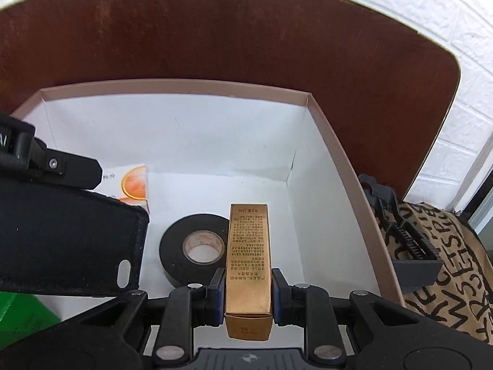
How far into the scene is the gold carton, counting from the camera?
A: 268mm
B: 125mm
B
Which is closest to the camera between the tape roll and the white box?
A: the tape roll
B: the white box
B
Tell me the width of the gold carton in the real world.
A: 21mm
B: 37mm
A
